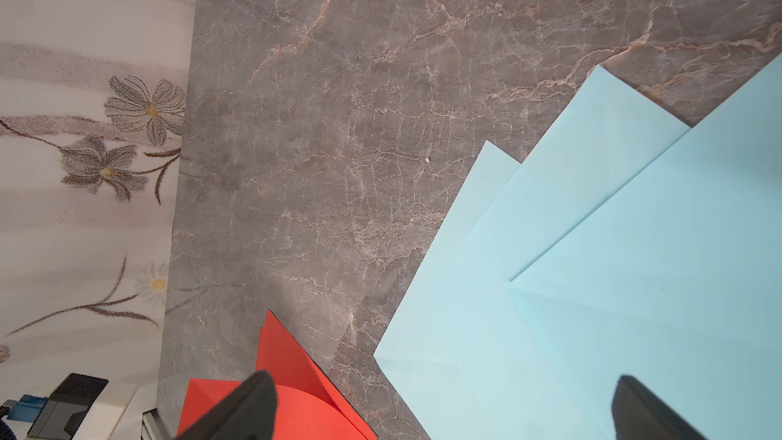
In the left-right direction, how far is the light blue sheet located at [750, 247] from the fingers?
134 mm to the right
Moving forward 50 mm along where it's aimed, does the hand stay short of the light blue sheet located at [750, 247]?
yes
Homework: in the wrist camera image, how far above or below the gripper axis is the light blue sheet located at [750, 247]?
6 mm up
